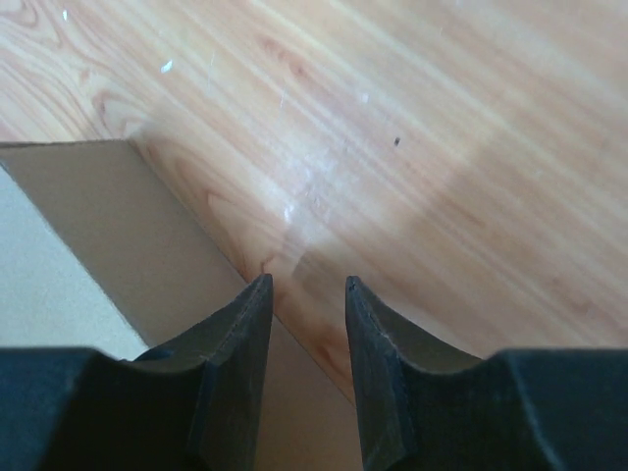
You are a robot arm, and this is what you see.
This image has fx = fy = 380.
d(the surface at x=144, y=17, the surface at x=620, y=337) ... 0.217 m
viewer distance to the surface at x=144, y=17 ... 0.162 m
z offset the surface at x=226, y=215 from the surface at x=622, y=235 ... 0.056 m
range to the surface at x=314, y=120 ... 0.145 m
measured depth of the surface at x=278, y=86 ... 0.147 m
measured depth of the surface at x=543, y=324 ... 0.131 m
the surface at x=620, y=337 z-depth ... 0.123 m
